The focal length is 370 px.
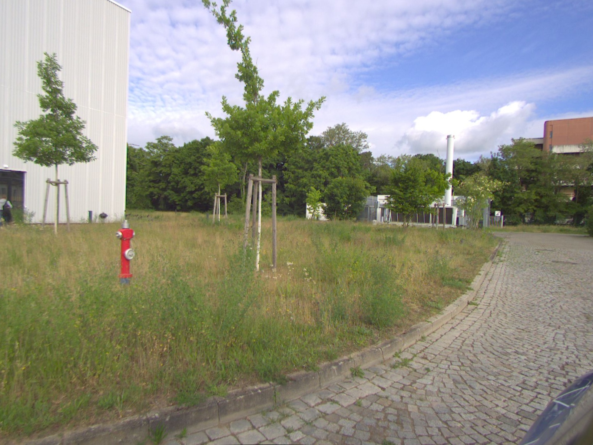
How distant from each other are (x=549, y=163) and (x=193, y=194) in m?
62.8

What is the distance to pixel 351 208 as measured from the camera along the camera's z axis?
140 feet

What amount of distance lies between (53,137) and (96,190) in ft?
40.2

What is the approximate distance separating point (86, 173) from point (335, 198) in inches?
1019

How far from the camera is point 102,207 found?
2341 centimetres

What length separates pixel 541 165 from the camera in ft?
210

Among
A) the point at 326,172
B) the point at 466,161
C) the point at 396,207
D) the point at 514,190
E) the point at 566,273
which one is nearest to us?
the point at 566,273

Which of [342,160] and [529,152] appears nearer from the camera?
[342,160]

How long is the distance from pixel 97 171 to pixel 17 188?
505cm

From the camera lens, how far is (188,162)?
7573 cm

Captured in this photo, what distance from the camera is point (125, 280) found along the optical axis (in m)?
6.24

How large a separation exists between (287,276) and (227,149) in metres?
2.97

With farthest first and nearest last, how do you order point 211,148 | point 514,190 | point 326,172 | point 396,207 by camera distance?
point 514,190 > point 326,172 > point 396,207 > point 211,148

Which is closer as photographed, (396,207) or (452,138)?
(396,207)

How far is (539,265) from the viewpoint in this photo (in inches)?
476

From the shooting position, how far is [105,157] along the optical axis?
77.0 ft

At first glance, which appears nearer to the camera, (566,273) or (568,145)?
(566,273)

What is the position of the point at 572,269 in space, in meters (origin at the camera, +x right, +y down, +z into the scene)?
(7.96, 1.31, 11.34)

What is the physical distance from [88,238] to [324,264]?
6851mm

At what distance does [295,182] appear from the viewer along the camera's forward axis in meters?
68.4

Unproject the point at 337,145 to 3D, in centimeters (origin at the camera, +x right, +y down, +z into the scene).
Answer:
(698, -1261, 6333)

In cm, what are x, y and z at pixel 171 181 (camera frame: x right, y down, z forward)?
(-2693, -842, 7749)

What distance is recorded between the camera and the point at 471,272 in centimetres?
939
